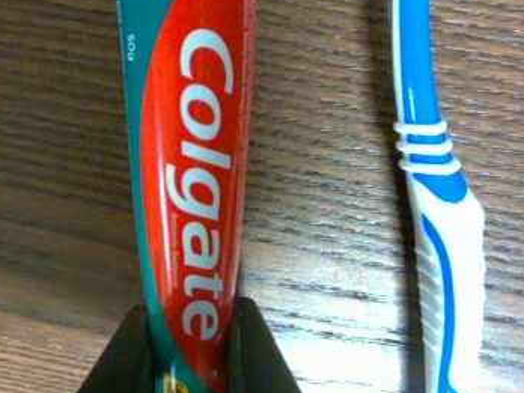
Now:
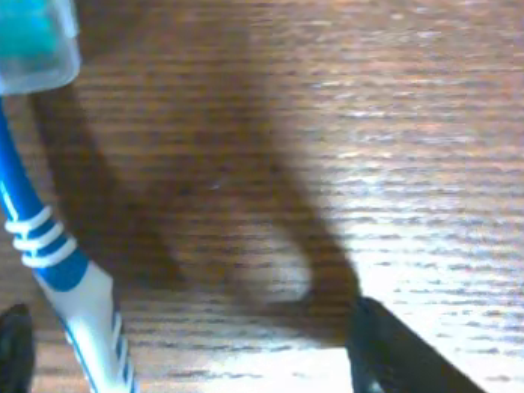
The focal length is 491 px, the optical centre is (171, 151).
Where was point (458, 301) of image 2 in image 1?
out of view
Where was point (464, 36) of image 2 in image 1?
out of view
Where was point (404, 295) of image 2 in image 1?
out of view
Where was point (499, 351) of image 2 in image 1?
out of view
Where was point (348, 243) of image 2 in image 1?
out of view
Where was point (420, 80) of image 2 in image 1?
out of view
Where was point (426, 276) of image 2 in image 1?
out of view
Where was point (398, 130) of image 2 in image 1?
out of view
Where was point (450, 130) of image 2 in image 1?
out of view
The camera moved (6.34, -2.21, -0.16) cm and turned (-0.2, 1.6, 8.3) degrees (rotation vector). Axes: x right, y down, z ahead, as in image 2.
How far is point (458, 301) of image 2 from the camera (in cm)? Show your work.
In image 1: out of view, so can't triangulate
Estimated depth ≈ 9.9 cm
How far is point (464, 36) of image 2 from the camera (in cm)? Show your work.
In image 1: out of view, so can't triangulate
Estimated depth ≈ 9.0 cm
